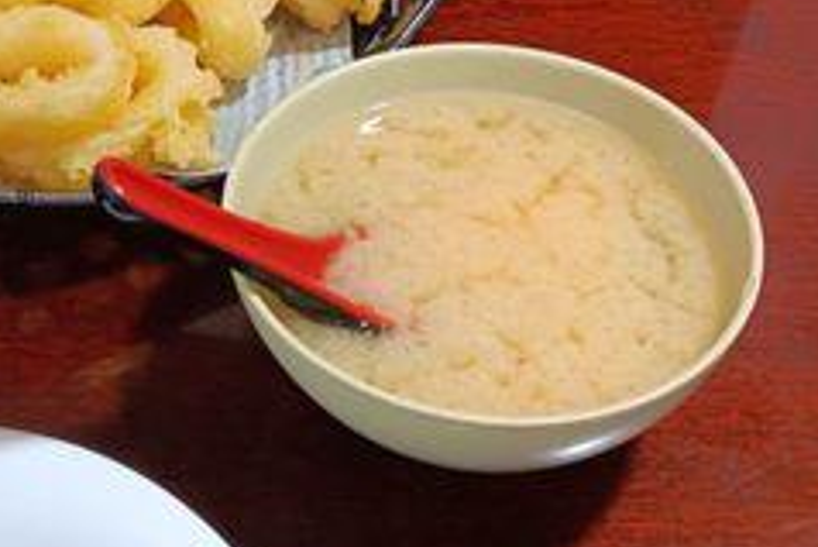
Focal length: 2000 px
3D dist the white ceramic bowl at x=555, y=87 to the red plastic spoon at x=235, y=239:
0.096 m.
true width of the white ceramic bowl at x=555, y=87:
0.118 m.
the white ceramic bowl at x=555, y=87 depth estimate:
0.476 m.
